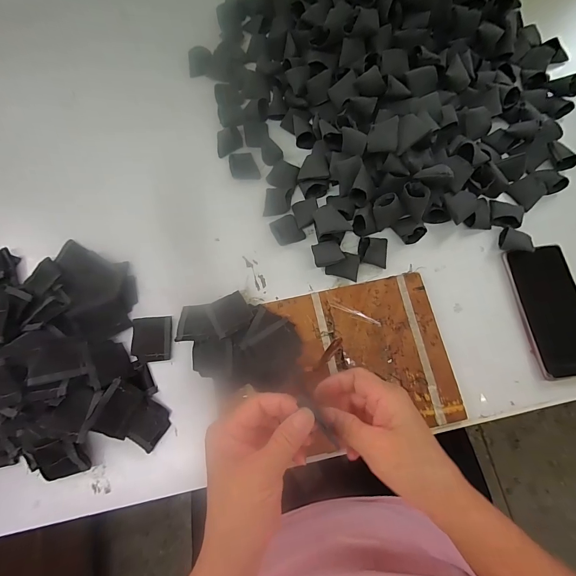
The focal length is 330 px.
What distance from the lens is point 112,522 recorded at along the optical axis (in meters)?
0.985

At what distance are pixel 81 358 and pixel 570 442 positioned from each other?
1.402 metres

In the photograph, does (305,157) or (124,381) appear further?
(305,157)

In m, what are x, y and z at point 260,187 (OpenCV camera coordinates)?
(-0.038, -0.140, 0.457)

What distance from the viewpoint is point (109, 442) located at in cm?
37.3

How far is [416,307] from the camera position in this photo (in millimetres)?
401

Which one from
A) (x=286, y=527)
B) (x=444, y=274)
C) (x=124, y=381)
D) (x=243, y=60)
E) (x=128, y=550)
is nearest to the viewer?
(x=286, y=527)

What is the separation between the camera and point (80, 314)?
37.4 cm

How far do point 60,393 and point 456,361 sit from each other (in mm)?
440

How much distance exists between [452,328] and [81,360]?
0.436 m

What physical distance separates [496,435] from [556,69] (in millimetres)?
1027

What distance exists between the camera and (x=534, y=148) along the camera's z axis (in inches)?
17.95

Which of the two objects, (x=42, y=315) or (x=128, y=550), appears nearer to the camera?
(x=42, y=315)

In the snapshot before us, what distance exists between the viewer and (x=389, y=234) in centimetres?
43.5

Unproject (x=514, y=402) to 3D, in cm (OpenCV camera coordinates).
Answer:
(26.4, 13.4, 38.1)

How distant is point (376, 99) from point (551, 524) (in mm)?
1317

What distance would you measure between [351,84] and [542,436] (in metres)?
1.235

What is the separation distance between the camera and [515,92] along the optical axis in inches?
17.61

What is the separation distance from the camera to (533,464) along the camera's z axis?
1049 millimetres

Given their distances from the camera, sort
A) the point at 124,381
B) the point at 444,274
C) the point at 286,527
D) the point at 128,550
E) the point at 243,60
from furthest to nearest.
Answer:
1. the point at 128,550
2. the point at 243,60
3. the point at 444,274
4. the point at 124,381
5. the point at 286,527

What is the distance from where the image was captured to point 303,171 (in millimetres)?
443

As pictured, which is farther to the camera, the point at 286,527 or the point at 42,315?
the point at 42,315

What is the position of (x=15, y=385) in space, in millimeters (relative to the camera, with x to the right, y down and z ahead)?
(-278, 100, 333)
